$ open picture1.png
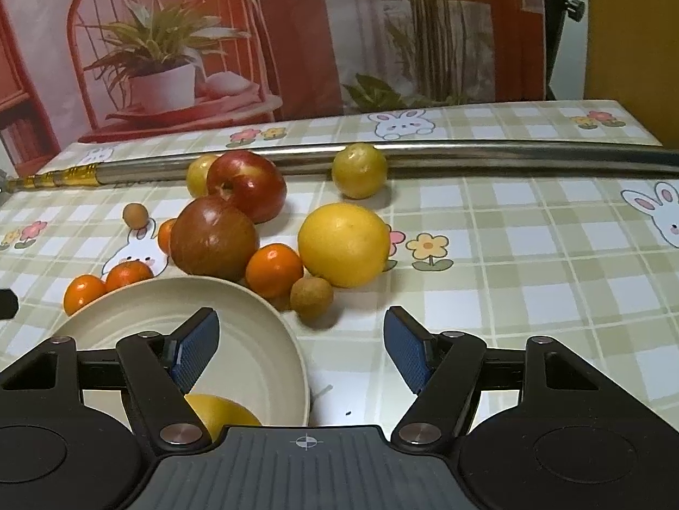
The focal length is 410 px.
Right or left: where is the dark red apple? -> left
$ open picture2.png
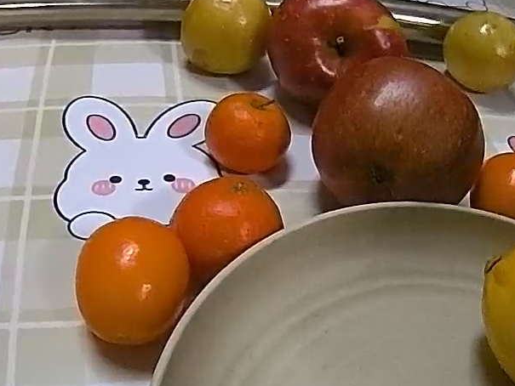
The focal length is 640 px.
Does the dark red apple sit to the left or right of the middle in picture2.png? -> right
